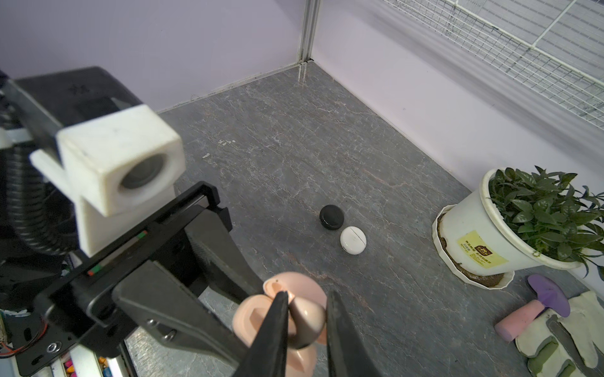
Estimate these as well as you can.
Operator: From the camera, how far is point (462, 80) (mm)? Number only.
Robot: 484
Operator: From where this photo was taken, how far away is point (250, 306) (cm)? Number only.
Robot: 10.5
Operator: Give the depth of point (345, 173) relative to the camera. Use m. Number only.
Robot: 0.510
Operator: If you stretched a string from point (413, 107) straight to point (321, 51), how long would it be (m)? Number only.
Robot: 0.361
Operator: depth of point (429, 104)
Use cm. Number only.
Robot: 55.7
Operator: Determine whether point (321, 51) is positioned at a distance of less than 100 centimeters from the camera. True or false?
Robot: true
